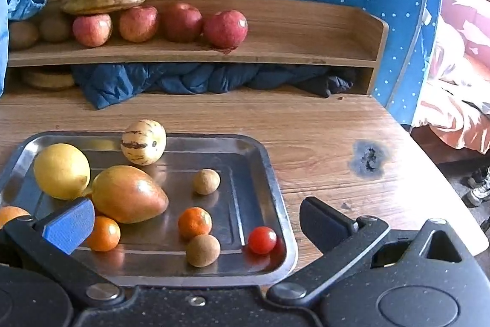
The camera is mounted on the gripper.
If someone meant to list the lemon and the striped melon from left to right but mistakenly went right to left, which would they name first, the striped melon or the lemon? the striped melon
If a robot asked for the item further right, in the camera's view, chose wrongly, which did it take, the lemon or the striped melon? the lemon
A hand reaching in from which edge of the photo is more likely to knock the mango, right or left? left
If arms enter from the left and right edges of the photo and the nearer arm always does the grasp, should the left arm take the mango? yes
